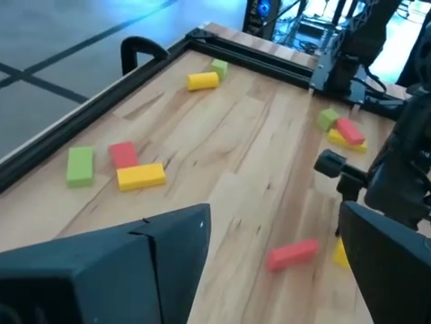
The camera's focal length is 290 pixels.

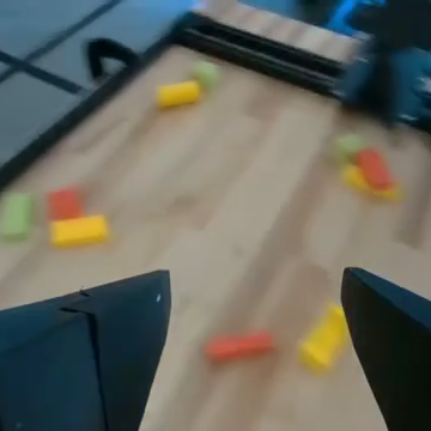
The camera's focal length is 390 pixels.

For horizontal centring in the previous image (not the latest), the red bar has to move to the right.
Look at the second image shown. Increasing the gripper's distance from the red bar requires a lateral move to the left.
